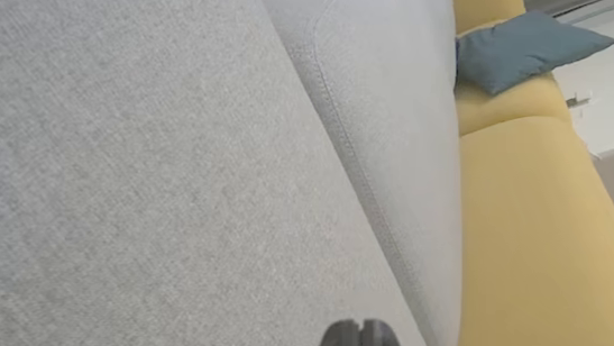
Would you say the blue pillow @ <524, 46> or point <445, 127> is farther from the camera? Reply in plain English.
Measured from the camera, the farther of the blue pillow @ <524, 46> and point <445, 127> is the blue pillow @ <524, 46>.
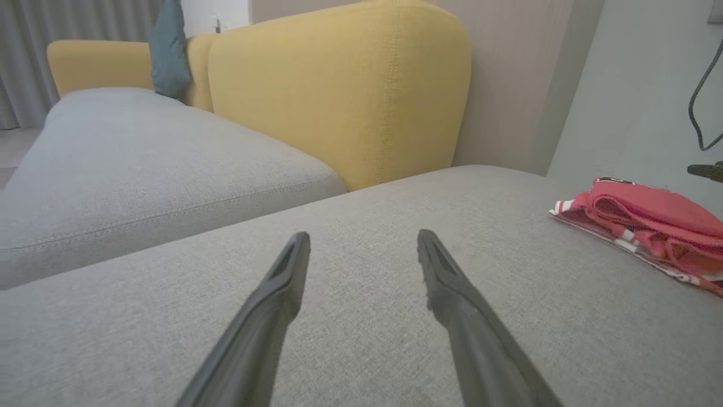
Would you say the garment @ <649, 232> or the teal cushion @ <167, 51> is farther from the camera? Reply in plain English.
Measured from the camera, the farther of the garment @ <649, 232> and the teal cushion @ <167, 51> is the teal cushion.
